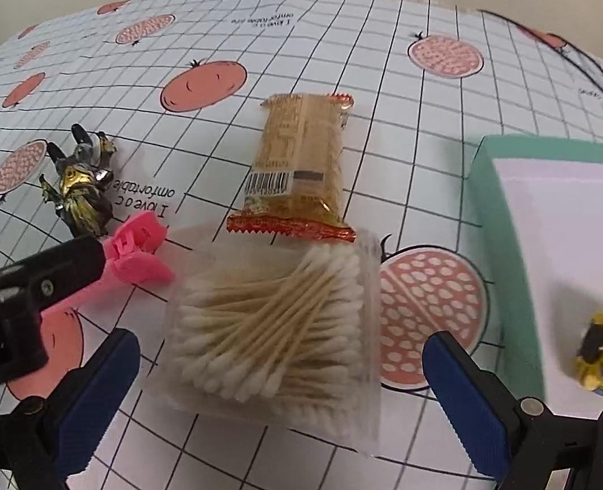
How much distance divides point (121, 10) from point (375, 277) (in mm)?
501

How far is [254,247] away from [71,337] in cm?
11.1

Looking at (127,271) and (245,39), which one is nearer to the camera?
(127,271)

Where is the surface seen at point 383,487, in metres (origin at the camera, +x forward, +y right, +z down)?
(0.111, 0.034, 0.095)

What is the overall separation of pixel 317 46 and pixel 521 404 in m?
0.271

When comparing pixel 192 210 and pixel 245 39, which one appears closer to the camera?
pixel 192 210

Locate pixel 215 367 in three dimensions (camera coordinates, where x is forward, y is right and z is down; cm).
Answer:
(11.0, -2.8, 4.1)

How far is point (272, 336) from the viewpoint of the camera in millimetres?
120

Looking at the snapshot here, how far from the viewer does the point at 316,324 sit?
12.4 cm

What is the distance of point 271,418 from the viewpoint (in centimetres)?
10.3

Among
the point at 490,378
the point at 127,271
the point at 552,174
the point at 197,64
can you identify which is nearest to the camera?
the point at 490,378

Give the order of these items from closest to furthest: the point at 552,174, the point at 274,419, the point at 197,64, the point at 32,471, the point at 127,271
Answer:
the point at 32,471 → the point at 274,419 → the point at 127,271 → the point at 552,174 → the point at 197,64

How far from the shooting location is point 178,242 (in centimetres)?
17.2

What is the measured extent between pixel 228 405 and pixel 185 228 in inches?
4.01

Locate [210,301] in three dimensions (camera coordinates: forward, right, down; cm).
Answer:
(12.7, -3.4, 2.1)

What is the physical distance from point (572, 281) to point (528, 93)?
6.16 inches

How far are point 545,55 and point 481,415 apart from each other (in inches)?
13.13

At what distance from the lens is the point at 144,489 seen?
113 millimetres

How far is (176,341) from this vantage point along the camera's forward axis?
0.115 m

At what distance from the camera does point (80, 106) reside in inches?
9.83

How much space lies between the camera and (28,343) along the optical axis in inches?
2.35

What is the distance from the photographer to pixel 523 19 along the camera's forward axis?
28.5 centimetres
